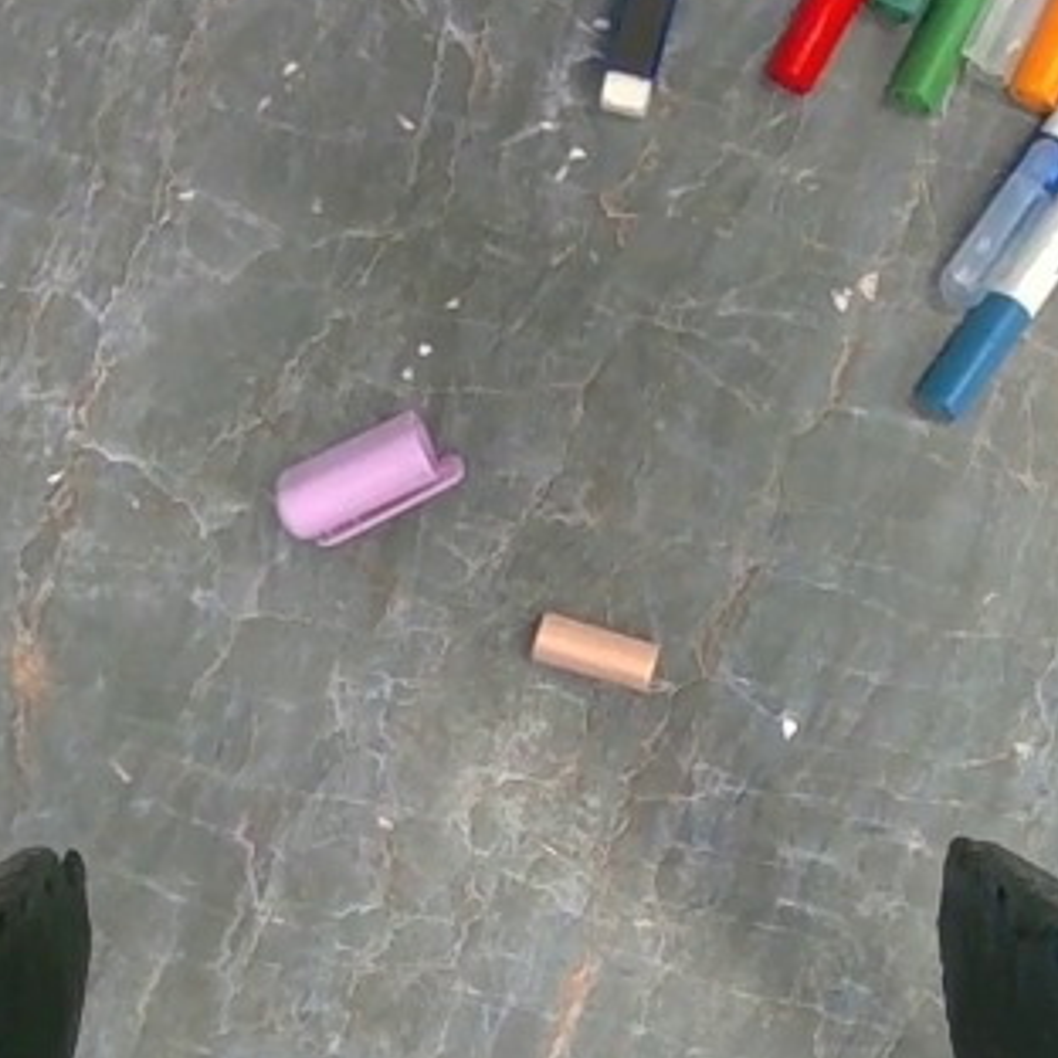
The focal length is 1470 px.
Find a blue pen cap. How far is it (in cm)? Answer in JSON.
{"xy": [985, 334], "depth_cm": 34.8}
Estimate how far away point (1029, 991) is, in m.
0.12
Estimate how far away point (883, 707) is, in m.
0.37
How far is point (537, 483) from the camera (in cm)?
37.1
